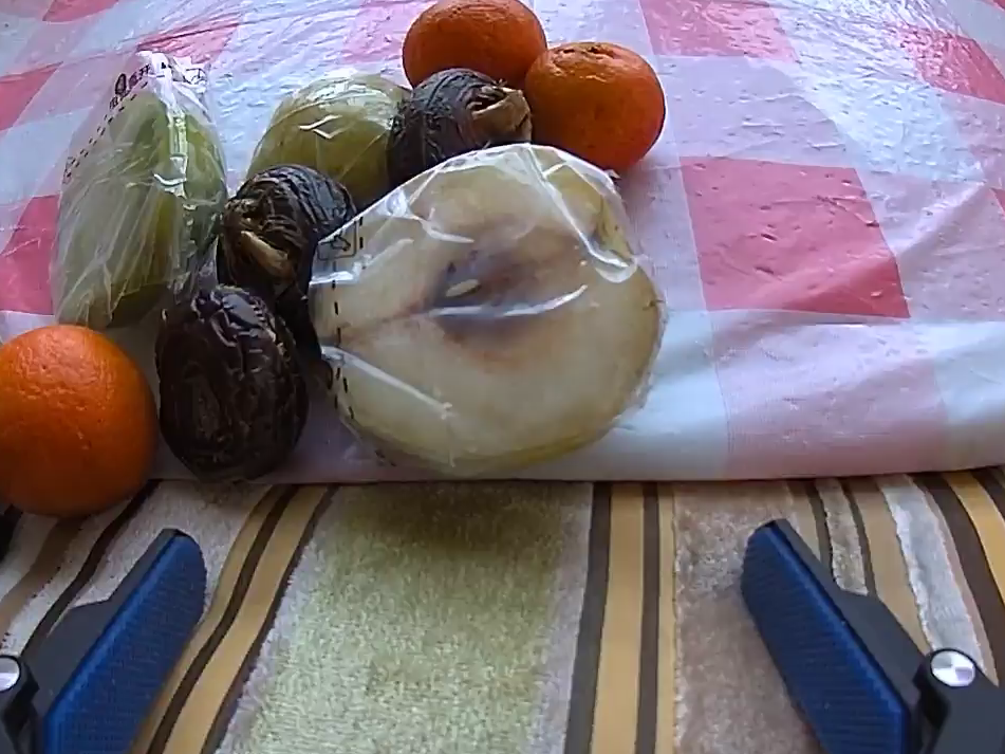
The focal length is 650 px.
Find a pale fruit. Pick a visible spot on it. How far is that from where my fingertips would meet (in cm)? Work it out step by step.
Where the fingertips would meet: pixel (480, 533), depth ≈ 12.9 cm
Pale fruit: pixel (486, 313), depth ≈ 11.2 cm
Forward = object depth − fingertip depth = 11.2 − 12.9 = -1.7 cm
Right of the fingertips ≈ 0.1 cm
Down from the fingertips ≈ -4.3 cm
Straight-line distance = √(forward² + right² + down²) = √((-1.7)² + 0.1² + (-4.3)²) = 4.6 cm
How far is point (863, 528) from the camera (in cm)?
11.1
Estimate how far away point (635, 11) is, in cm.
22.3
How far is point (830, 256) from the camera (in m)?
0.15
